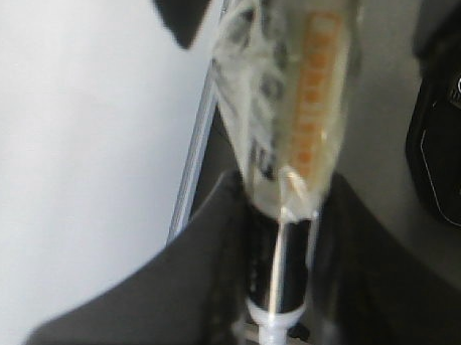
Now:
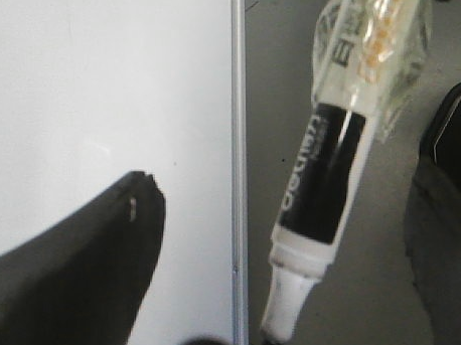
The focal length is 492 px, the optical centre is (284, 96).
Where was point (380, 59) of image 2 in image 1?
moved
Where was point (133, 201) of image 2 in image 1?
on the gripper
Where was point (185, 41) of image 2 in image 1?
out of view
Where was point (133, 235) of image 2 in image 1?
on the gripper
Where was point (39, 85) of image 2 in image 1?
out of view
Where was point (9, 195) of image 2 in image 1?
out of view
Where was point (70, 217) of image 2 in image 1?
on the gripper
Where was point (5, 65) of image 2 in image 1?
out of view
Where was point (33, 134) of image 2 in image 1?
out of view
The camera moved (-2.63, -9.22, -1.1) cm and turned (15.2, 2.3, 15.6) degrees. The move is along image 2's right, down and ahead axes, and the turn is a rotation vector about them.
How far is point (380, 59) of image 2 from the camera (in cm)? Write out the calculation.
Same point in image 1: it moved, so can't triangulate
Depth by eye: about 10.8 cm
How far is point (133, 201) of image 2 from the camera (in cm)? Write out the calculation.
Same point in image 1: it moves with the camera, so can't triangulate
Depth by eye: about 10.0 cm
